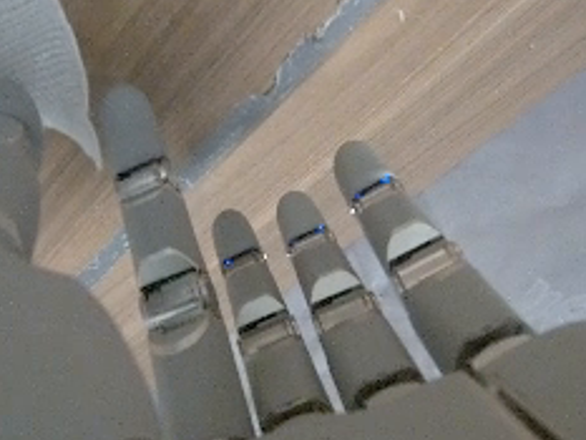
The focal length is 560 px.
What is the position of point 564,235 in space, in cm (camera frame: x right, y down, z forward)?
(17.5, 1.1, 39.4)

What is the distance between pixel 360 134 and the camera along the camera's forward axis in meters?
0.295

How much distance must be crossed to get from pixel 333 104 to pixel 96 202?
0.107m

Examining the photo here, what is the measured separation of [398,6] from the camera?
0.214m

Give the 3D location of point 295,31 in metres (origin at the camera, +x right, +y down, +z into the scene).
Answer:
(-0.001, -0.056, 0.190)

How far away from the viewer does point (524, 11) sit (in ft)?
0.916

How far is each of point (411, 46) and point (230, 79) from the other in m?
0.091

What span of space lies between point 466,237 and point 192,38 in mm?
310

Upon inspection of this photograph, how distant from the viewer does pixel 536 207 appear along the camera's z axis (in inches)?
15.94

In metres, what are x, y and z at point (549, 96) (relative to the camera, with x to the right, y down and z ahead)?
(0.169, -0.074, 0.412)

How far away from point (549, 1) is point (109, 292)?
0.246 meters

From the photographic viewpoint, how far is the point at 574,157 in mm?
398

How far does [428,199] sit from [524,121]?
0.078m

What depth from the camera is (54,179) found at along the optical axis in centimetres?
17.9

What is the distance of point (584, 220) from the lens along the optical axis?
390mm

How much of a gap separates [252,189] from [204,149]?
6.0cm

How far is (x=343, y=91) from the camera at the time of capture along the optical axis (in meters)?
0.245

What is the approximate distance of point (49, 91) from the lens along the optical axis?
0.141 meters
